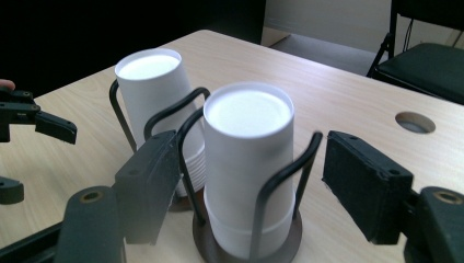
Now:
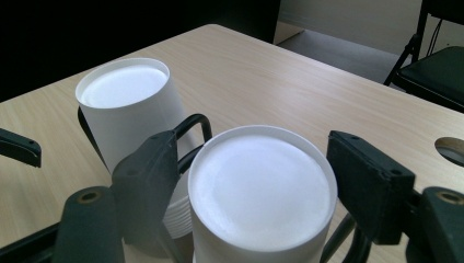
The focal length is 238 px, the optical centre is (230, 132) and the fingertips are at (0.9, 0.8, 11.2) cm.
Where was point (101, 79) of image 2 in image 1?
[129, 63]
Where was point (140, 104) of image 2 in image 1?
[161, 77]
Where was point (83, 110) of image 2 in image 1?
[120, 81]
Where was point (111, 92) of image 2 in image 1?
[138, 71]
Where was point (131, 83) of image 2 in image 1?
[153, 65]
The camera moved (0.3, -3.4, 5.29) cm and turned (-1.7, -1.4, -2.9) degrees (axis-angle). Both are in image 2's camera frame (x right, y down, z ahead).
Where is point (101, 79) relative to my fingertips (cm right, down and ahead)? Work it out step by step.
Match in image 1: (129, 63)
Lens distortion: small
Corrected for the turn = (129, 63) rotated by (1.7, 1.4, 2.9) degrees = (139, 51)
Shift in x = 139 - 101 = 38 px
Pixels from centre = 139 - 230 = -91 px
Depth = (focal length * move right - pixels from centre * move ahead) / shift = (238 * 0.3 - (-91) * 5.29) / 38 = (71.4 - (-481.39)) / 38 = 552.79 / 38 = 14.5 cm
Right of the camera = (x - centre x) * depth / focal length = (101 - 230) * 14.5 / 238 = -7.9 cm
Down from the camera = (y - centre y) * depth / focal length = (79 - 132) * 14.5 / 238 = -3.2 cm
Offset = (right, down, depth) - fingertips = (-7.9, -3.2, 14.5) - (0.9, 0.8, 11.2) = (-8.8, -4.0, 3.3) cm
Between the fingers? no
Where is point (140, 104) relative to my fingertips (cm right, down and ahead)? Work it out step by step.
Match in image 1: (161, 77)
Lens distortion: small
Corrected for the turn = (161, 77) rotated by (1.7, 1.4, 2.9) degrees = (170, 67)
Shift in y = 67 - 104 = -37 px
Pixels from centre = 67 - 132 = -65 px
Depth = (focal length * move down - pixels from centre * move ahead) / shift = (238 * (-3.4) - (-65) * 5.29) / (-37) = (-809.2 - (-343.85)) / (-37) = -465.35 / (-37) = 12.6 cm
Right of the camera = (x - centre x) * depth / focal length = (140 - 230) * 12.6 / 238 = -4.8 cm
Down from the camera = (y - centre y) * depth / focal length = (104 - 132) * 12.6 / 238 = -1.5 cm
Offset = (right, down, depth) - fingertips = (-4.8, -1.5, 12.6) - (0.9, 0.8, 11.2) = (-5.7, -2.3, 1.4) cm
Between the fingers? no
